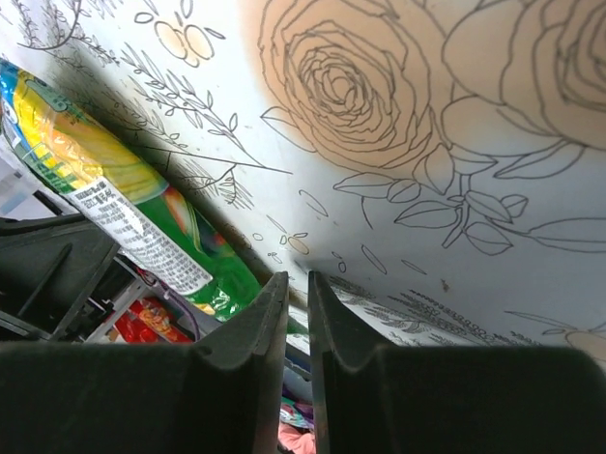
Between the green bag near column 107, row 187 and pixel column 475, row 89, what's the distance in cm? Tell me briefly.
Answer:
Just about 12.1cm.
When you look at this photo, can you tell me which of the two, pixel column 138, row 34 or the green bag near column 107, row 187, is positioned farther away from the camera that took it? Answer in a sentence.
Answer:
The green bag near column 107, row 187 is the more distant one.
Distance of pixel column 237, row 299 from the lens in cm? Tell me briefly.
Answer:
Close to 17.0cm.
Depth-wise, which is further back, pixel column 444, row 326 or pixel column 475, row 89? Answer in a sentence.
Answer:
Pixel column 444, row 326, it's more distant.
